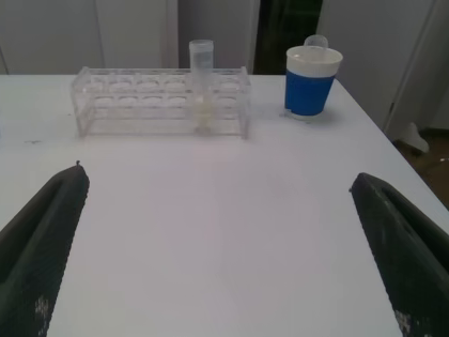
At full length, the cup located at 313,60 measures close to 11.9 cm.
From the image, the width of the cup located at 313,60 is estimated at 6.5 cm.
